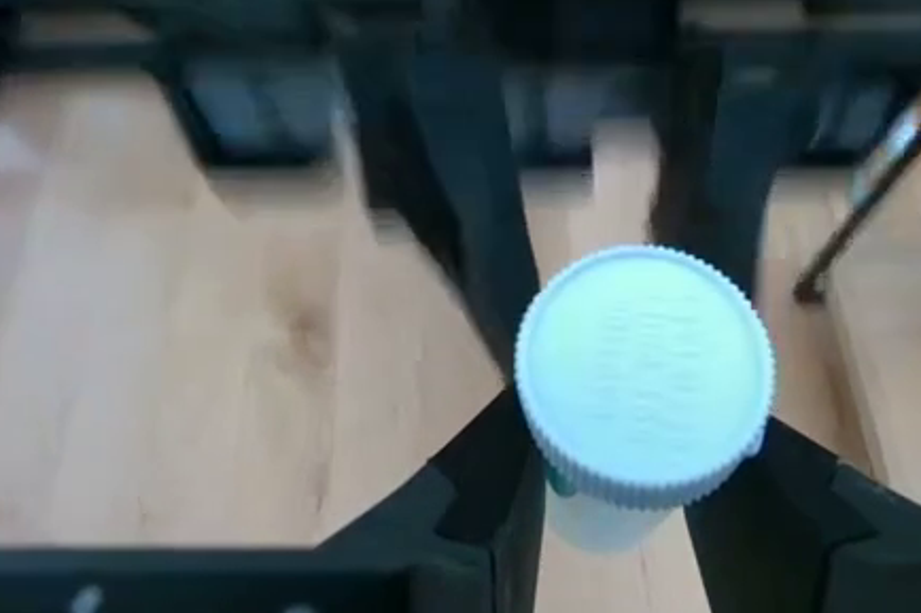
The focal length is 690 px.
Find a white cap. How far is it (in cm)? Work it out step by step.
Position in the image: (644, 353)
Edges: (586, 257), (704, 492)
Apparent size = √((704 − 586)² + (492 − 257)²) = 263 px
Actual size ≈ 2.8 cm
Depth = focal length × actual size ÷ apparent size = 690 × 2.8 ÷ 263 = 7.3 cm
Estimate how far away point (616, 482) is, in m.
0.065
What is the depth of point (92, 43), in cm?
47.4
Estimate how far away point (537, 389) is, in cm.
7.0
